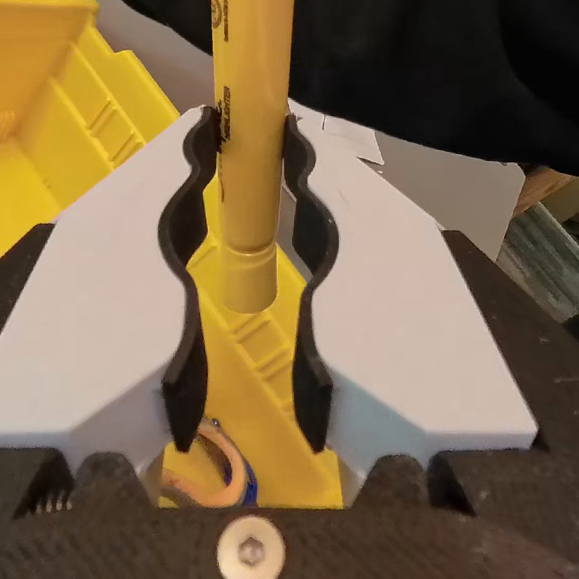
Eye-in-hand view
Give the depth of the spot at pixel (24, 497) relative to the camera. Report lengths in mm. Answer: It's 63 mm away.
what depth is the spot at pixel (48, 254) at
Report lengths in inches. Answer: Approximately 3.4 in.
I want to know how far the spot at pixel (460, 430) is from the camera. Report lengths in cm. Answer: It's about 7.0 cm away.
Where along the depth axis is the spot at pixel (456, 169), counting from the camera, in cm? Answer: 85.3 cm, roughly.
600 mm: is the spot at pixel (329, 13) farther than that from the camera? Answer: No.
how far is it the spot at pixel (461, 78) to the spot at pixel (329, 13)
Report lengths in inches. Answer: Around 2.8 in, point to point.
